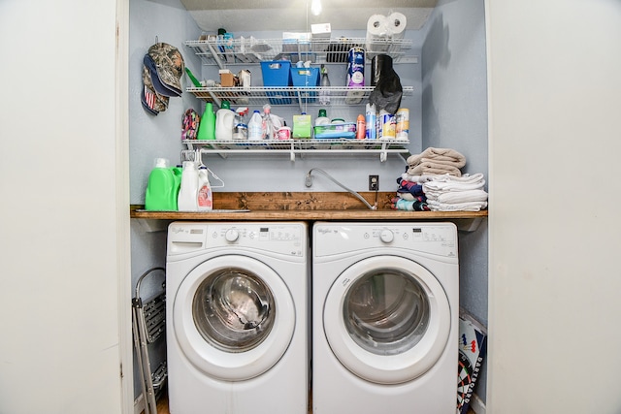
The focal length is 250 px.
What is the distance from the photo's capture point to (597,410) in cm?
59

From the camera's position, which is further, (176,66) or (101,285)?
(176,66)

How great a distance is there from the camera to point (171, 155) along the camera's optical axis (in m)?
1.56

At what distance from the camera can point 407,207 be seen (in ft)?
4.79

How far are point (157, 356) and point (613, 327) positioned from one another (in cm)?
178

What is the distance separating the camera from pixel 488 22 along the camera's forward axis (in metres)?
0.95

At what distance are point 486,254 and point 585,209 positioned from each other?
607mm

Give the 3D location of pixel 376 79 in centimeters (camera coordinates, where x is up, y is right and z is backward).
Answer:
(85, 44, -164)

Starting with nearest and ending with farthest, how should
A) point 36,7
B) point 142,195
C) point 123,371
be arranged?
point 36,7, point 123,371, point 142,195

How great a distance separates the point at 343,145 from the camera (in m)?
1.75

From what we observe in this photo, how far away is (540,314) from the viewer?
75 centimetres

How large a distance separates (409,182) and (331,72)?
1098 mm

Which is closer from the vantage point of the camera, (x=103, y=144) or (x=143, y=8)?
(x=103, y=144)

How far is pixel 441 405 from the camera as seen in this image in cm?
111

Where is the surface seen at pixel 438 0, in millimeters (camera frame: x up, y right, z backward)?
(1376, 850, -1643)

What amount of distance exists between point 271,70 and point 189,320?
5.19 feet

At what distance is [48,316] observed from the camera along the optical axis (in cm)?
82

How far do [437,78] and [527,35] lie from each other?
961 mm

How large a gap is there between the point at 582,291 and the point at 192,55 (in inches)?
93.0

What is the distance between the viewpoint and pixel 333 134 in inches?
65.2

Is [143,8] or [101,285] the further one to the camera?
[143,8]

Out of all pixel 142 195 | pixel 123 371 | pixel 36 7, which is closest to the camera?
pixel 36 7

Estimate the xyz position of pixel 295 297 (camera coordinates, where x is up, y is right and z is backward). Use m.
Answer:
(-0.41, -0.07, -1.11)
